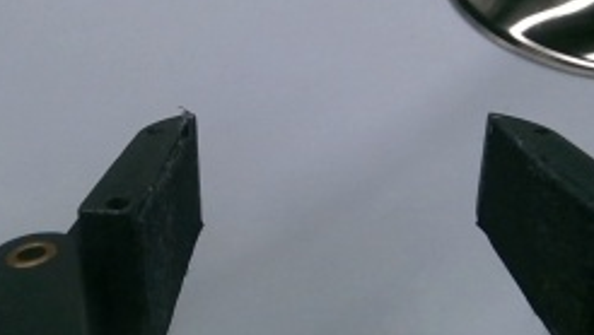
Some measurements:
camera depth of the spot at (592,247) = 7 cm.
front-most of the spot at (259,186), the spot at (537,220) = The spot at (537,220).
the spot at (47,321) depth (from camera) = 6 cm.
the spot at (213,63)/the spot at (148,208) closer to camera = The spot at (148,208).
depth of the spot at (240,49) = 26 cm.
